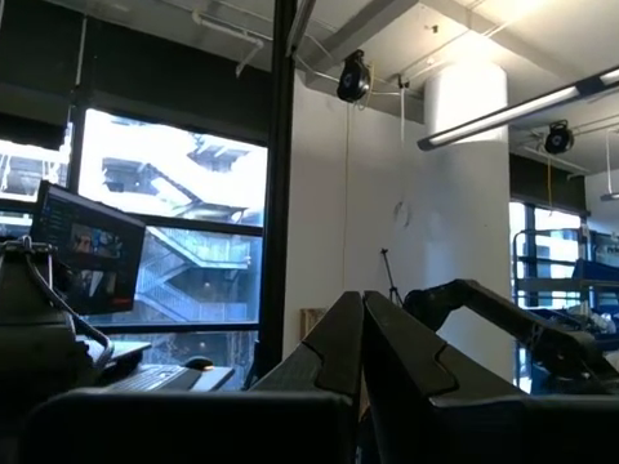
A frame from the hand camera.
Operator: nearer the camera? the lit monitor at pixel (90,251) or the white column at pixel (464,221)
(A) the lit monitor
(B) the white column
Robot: (A) the lit monitor
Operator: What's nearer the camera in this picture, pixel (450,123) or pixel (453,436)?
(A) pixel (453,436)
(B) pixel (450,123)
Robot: (A) pixel (453,436)
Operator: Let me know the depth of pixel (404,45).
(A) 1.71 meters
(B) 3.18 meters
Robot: (B) 3.18 meters
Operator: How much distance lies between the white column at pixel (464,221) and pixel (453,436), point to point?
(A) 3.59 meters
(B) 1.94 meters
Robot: (A) 3.59 meters
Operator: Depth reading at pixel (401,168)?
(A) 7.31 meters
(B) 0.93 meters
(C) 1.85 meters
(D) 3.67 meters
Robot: (D) 3.67 meters
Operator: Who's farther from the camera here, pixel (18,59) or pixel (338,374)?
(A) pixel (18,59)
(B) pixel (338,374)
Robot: (A) pixel (18,59)
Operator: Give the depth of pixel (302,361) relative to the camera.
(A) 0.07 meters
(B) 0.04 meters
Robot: (A) 0.07 meters
